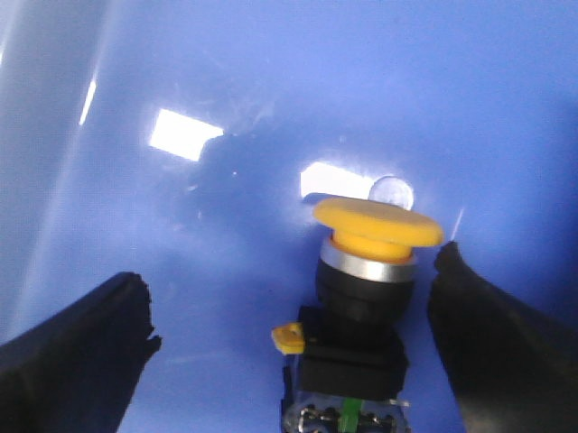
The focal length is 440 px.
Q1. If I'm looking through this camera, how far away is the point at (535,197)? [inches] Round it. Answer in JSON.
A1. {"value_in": 6}

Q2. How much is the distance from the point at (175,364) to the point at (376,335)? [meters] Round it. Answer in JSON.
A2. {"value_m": 0.07}

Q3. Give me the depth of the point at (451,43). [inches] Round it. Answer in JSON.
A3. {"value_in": 6}

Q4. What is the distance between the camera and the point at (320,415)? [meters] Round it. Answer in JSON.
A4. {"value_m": 0.13}

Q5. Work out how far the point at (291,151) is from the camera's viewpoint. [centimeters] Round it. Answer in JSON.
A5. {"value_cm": 16}

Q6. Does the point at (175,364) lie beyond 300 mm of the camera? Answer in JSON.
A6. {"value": false}

